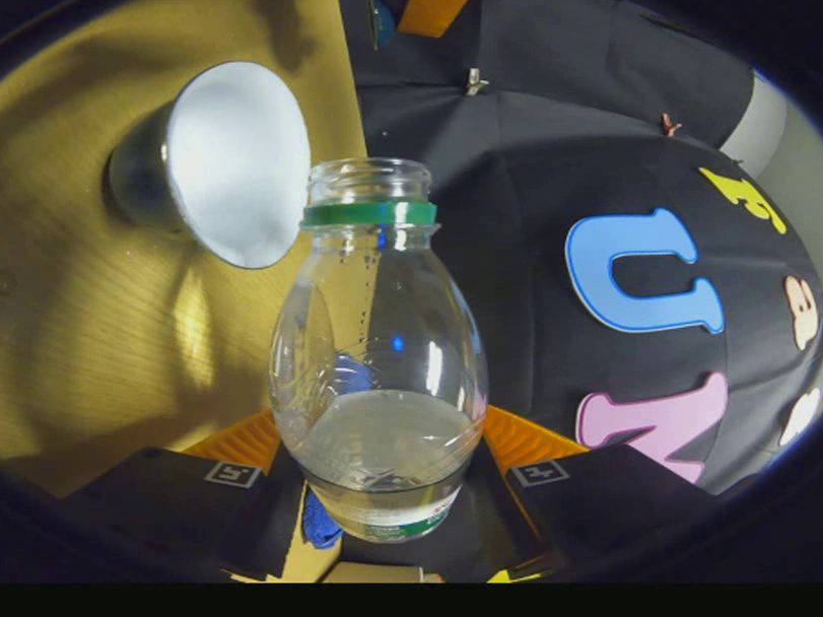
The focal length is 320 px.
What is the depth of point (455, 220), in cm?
57.4
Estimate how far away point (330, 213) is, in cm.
8.0
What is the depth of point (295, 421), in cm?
8.4
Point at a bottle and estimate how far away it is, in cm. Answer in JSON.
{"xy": [374, 360], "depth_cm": 7.9}
